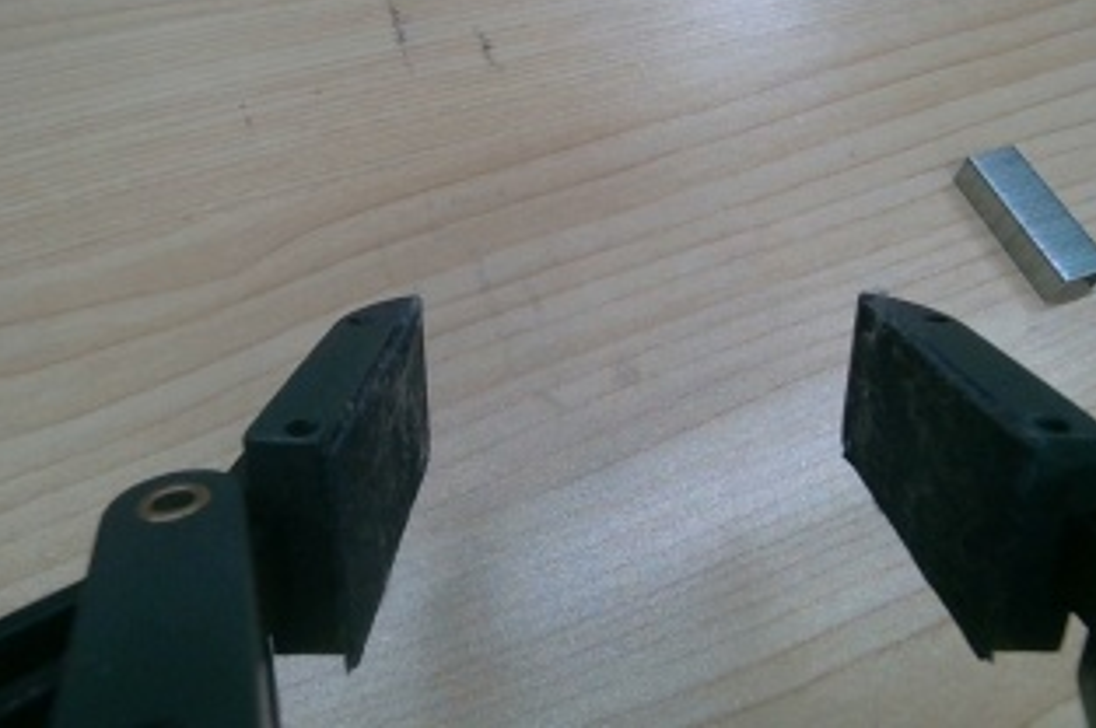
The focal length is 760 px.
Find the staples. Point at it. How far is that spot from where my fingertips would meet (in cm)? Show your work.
Where the fingertips would meet: at (630, 351), depth ≈ 11.2 cm
Staples: at (1031, 222), depth ≈ 16.1 cm
Ahead = object depth − fingertip depth = 16.1 − 11.2 = 4.9 cm
Right of the fingertips ≈ 9.1 cm
Down from the fingertips ≈ -2.5 cm
Total distance = √(ahead² + right² + down²) = √(4.9² + 9.1² + (-2.5)²) = 10.6 cm
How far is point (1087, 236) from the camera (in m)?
0.159
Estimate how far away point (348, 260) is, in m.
0.165
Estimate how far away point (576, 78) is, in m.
0.194
